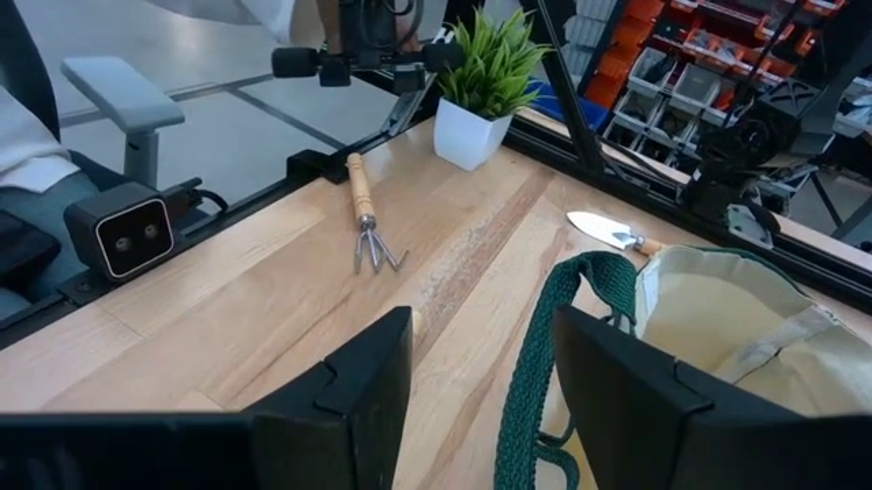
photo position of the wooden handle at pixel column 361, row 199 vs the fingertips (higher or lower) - higher
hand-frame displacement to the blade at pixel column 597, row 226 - 15.9 cm right; 8.9 cm down; 36.1 cm forward
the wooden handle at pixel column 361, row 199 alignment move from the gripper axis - 7.9 cm left; 4.0 cm down
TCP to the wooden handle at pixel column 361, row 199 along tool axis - 28.4 cm
